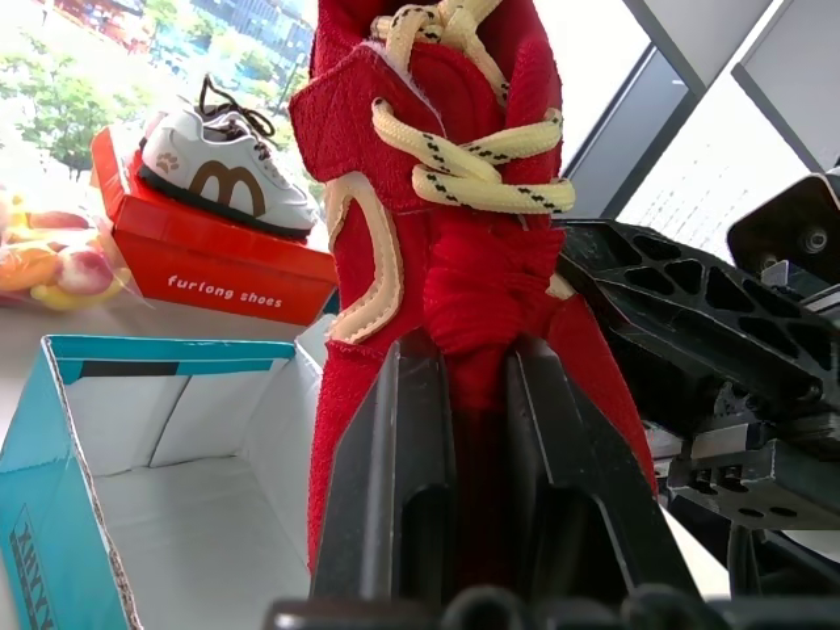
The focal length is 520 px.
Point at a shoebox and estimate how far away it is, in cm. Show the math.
Location: (190, 256)
Edge pixels: (103, 196), (324, 304)
Span in the image = √((324 − 103)² + (304 − 196)²) = 246 px
Real span ≈ 21.2 cm
Distance from the camera = focal length × real span / span in the image = 520 × 21.2 / 246 = 44.8 cm
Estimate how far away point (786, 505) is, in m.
0.113
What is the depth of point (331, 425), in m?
0.104
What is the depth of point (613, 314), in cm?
11.0
